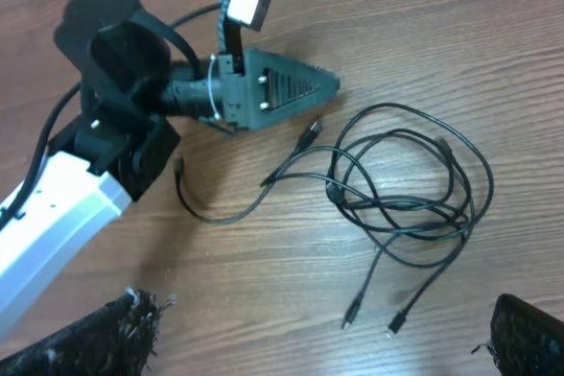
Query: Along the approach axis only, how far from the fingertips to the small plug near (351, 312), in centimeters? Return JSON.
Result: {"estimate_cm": 24.9}
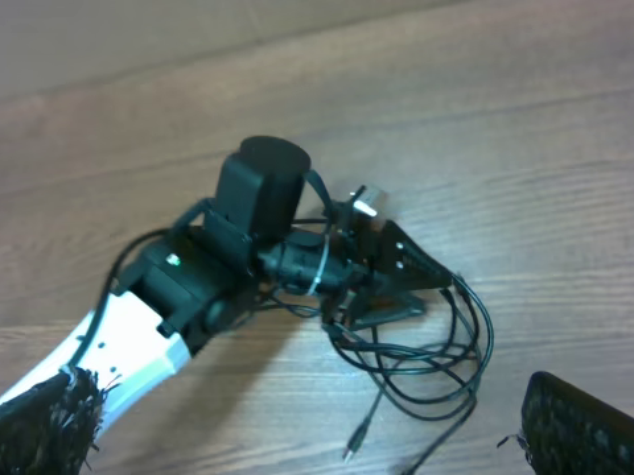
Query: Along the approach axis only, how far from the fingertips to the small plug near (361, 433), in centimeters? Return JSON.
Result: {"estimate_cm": 26.3}
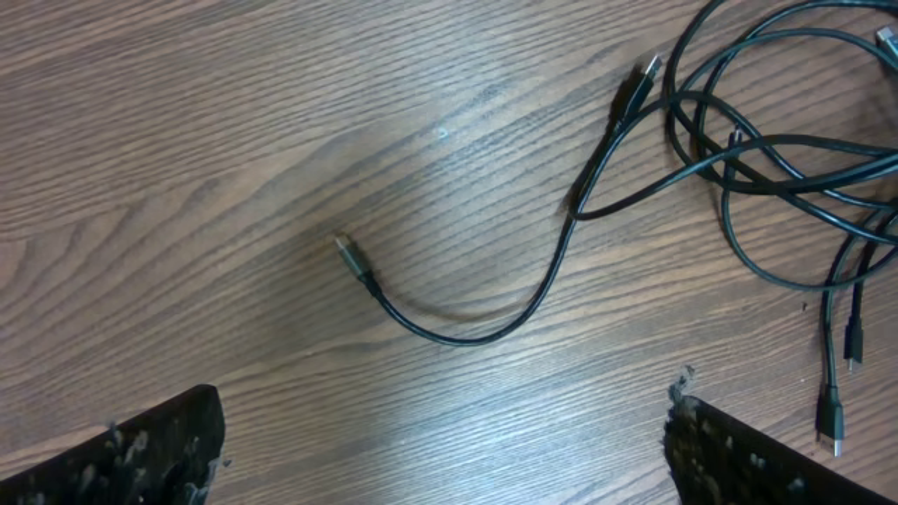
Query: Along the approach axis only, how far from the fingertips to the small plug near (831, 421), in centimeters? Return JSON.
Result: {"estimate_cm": 17.0}
